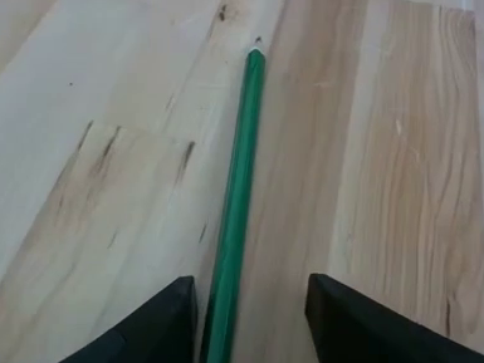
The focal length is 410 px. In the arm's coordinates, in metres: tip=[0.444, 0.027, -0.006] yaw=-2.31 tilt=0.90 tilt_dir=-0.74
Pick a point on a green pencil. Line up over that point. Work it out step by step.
Green pencil: pixel (223, 304)
Spot straight below the gripper: (248, 293)
Gap right in the picture ≈ -0.007 m
Gap up in the picture ≈ -0.005 m
Picture right, in the arm's axes = (cos(yaw), sin(yaw)) = (cos(-2.31), sin(-2.31)) = (-0.674, -0.739)
Picture up, in the arm's axes = (-sin(yaw), cos(yaw)) = (0.739, -0.674)
Move = gap right · picture right + gap up · picture up = -0.007 · (-0.674, -0.739) + (-0.005) · (0.739, -0.674) = (0.001, 0.009) m
Target = tip + move = (0.444, 0.027) + (0.001, 0.009) = (0.445, 0.036) m
Length of the move = √(0.001² + 0.009²) = 0.009 m
Already lined up (within 0.02 m)? 0.009 < 0.02, so yes
